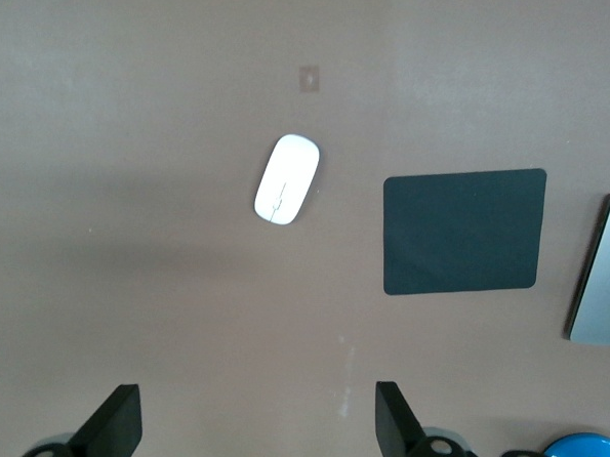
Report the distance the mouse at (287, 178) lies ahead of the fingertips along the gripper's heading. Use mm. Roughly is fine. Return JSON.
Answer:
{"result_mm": 346}
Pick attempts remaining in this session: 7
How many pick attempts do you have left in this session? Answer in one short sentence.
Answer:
I have 7 pick attempts left in this session.
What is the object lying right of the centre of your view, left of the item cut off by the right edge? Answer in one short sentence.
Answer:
It is a dark, rectangular mouse pad with rounded corners.
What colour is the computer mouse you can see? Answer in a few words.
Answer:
White
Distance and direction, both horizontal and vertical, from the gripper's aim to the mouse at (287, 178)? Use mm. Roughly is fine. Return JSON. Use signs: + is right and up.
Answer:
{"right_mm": 13, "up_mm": 109}
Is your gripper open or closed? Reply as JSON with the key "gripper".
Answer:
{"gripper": "open"}
